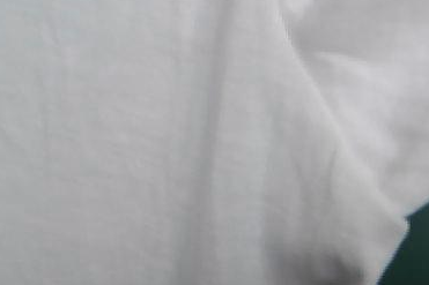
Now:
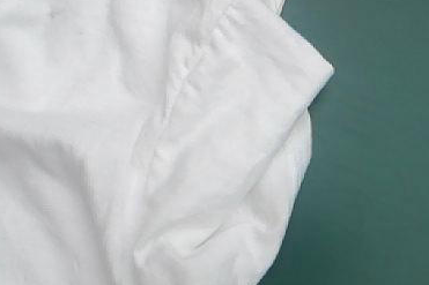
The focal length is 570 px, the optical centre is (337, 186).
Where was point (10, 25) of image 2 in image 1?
out of view
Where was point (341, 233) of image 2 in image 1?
out of view
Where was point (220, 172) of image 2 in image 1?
out of view
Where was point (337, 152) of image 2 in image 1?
out of view
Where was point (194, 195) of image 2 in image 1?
out of view
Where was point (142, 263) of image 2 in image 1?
out of view
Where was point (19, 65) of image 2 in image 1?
out of view
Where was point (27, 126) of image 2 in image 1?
out of view
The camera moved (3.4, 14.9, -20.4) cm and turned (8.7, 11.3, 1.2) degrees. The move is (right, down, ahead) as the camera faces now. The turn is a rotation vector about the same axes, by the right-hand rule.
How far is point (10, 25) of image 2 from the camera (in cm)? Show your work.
Match in image 1: out of view, so can't triangulate
Depth by eye ≈ 29.1 cm
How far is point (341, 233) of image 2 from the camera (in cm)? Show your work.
Match in image 1: out of view, so can't triangulate
Depth by eye ≈ 31.3 cm
